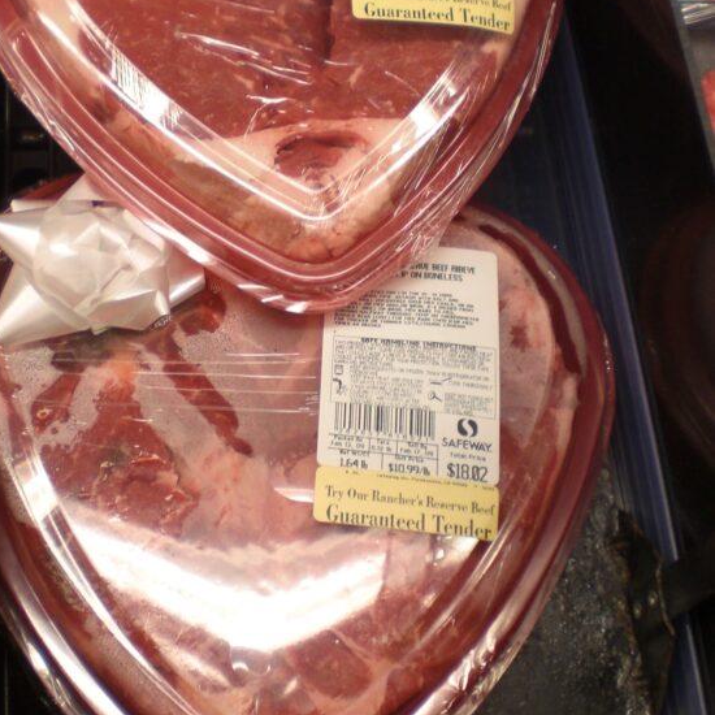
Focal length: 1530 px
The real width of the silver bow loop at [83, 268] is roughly 7.2 cm.
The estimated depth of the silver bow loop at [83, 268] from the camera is 56.6 cm.
